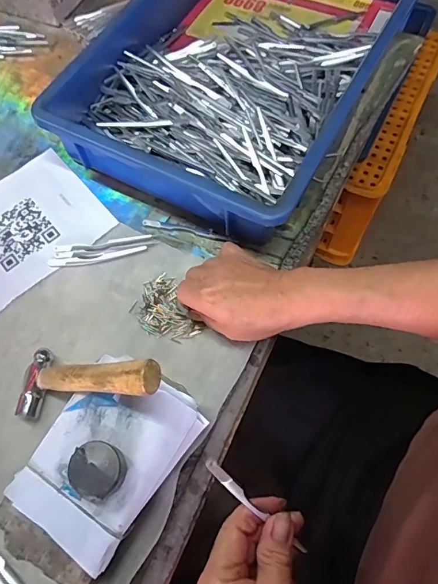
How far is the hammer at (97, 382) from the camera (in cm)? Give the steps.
Edges: (24, 378), (157, 390)
Real size across the line of sight ≈ 10.7 cm
Apparent size = √((157 - 24)² + (390 - 378)²) = 134 px
Focal length ≈ 430 px
Distance from the camera = focal length · real size / apparent size = 430 · 10.7 / 134 = 34.3 cm
